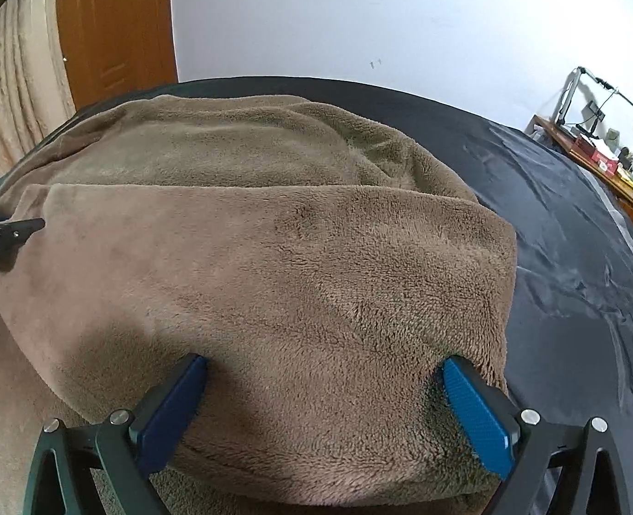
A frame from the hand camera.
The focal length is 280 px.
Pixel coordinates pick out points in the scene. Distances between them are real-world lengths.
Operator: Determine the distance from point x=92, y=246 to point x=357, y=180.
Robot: 0.182m.
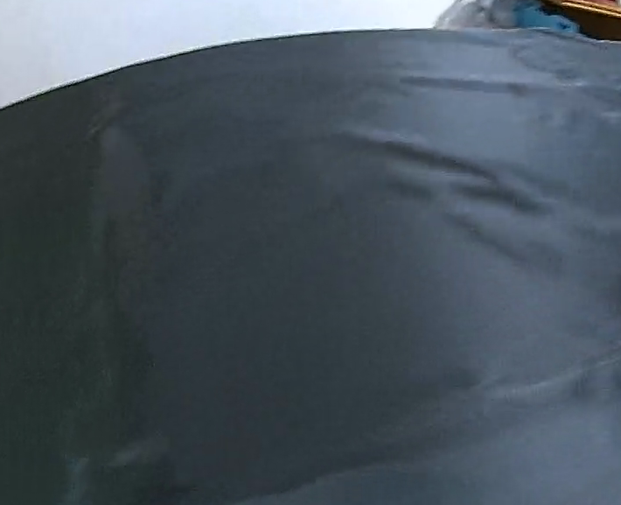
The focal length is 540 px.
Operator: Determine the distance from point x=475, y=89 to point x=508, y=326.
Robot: 0.216m.
